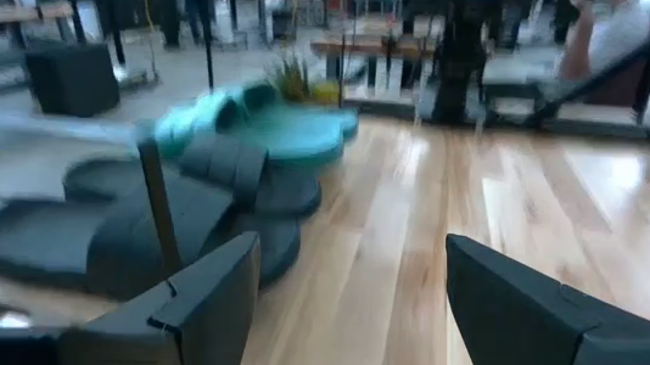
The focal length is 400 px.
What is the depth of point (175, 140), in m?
0.421
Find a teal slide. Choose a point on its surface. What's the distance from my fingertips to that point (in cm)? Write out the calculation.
Where the fingertips would meet: pixel (359, 253), depth ≈ 11.0 cm
Teal slide: pixel (302, 132), depth ≈ 48.2 cm
Ahead = object depth - fingertip depth = 48.2 - 11.0 = 37.2 cm
Right of the fingertips ≈ -3.5 cm
Down from the fingertips ≈ -8.4 cm
Straight-line distance = √(ahead² + right² + down²) = √(37.2² + (-3.5)² + (-8.4)²) = 38.3 cm
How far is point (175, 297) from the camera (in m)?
0.068
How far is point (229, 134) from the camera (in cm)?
46.9
